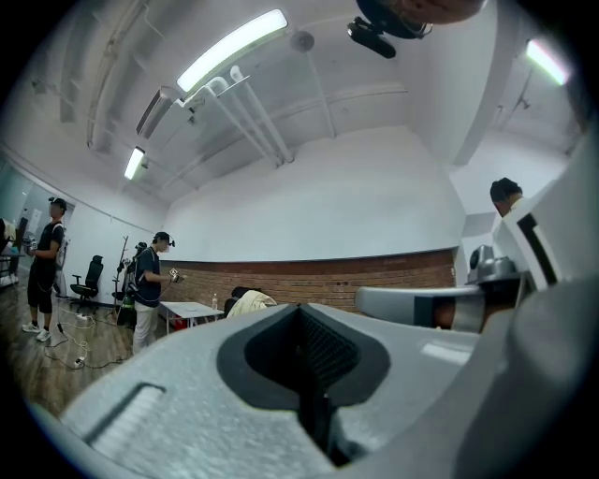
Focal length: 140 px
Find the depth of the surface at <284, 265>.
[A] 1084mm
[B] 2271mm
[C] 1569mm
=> [C] 1569mm
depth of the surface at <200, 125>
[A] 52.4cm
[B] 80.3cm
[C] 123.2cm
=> [C] 123.2cm
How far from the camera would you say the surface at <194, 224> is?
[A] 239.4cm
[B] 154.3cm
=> [A] 239.4cm
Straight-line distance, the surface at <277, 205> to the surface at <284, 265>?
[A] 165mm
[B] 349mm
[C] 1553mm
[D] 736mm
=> [D] 736mm
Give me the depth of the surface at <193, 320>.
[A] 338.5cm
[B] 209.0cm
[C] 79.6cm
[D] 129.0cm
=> [D] 129.0cm
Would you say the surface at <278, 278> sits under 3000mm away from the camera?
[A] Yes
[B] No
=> [A] Yes
